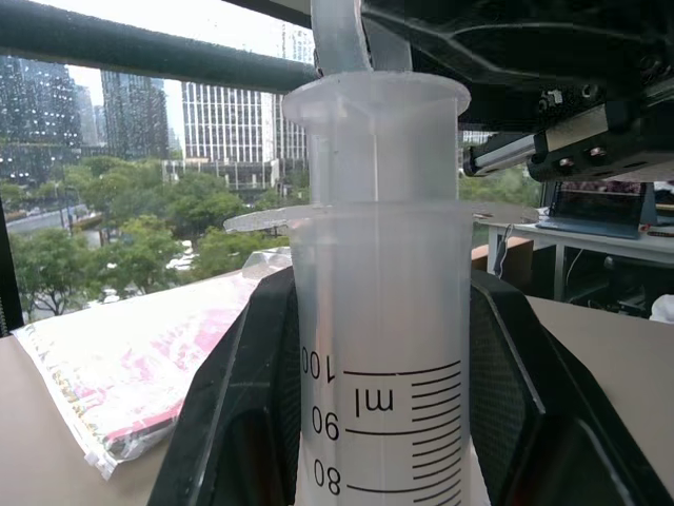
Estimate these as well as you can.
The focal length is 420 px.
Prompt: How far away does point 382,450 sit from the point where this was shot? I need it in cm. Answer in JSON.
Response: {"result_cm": 7.5}

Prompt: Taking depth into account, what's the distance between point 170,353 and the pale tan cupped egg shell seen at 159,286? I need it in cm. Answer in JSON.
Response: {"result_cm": null}

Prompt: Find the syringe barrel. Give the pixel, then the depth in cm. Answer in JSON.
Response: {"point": [379, 317], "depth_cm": 7.3}

